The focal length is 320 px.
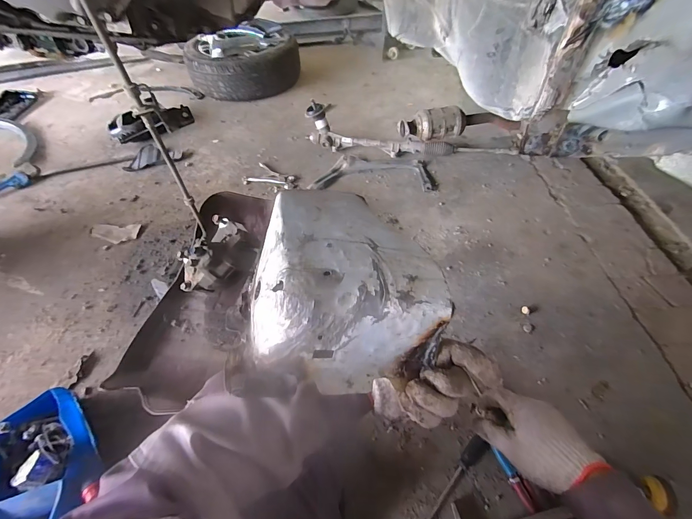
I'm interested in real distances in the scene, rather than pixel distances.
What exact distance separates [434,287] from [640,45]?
238 millimetres

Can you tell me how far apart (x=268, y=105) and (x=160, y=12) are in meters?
1.386

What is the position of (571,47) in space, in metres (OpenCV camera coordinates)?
(0.187, -0.177, 0.266)

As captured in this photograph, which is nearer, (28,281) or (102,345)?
(102,345)

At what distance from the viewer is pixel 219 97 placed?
6.167 feet

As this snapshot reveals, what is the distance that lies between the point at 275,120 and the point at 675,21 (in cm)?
176.8

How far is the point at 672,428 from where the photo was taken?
0.792m

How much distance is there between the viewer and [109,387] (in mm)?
822

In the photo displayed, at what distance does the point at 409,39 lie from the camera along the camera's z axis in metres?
0.461

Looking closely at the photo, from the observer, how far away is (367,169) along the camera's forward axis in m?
1.462

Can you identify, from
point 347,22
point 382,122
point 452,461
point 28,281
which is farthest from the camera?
point 347,22

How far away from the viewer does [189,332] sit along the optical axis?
971mm

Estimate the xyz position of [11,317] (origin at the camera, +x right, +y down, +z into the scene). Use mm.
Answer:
(-1063, 184, 1018)

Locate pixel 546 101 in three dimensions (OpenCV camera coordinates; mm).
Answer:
(186, -147, 298)

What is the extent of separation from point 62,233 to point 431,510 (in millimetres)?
1564

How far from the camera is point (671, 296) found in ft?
3.264

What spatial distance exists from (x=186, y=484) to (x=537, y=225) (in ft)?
4.178

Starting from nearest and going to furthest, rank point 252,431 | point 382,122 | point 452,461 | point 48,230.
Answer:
point 252,431
point 452,461
point 48,230
point 382,122

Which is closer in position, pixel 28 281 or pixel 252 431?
pixel 252 431

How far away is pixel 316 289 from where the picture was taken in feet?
0.943

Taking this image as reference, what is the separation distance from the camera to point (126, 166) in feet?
4.939

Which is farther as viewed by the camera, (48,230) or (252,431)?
(48,230)

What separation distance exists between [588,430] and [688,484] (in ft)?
0.656
